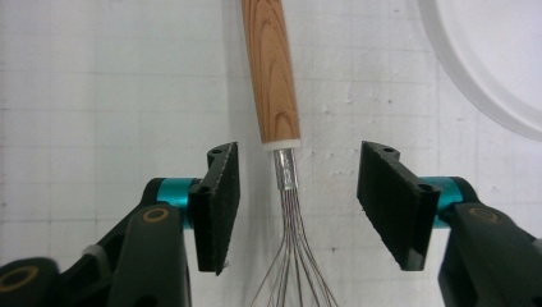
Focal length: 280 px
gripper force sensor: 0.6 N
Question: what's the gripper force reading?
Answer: The gripper force sensor reads 0.6 N.

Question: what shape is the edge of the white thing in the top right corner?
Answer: It's curved, like part of a circle.

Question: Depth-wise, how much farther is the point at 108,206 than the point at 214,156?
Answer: 5.6 centimeters

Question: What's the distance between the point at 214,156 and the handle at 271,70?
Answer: 6.5 centimeters

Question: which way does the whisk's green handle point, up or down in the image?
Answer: Up, but it's wood-brown, not green

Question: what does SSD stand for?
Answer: Solid-state drive

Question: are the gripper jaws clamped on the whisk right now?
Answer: No, there's a gap between the whisk and each jaw.

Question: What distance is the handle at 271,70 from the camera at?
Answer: 13.6 centimeters

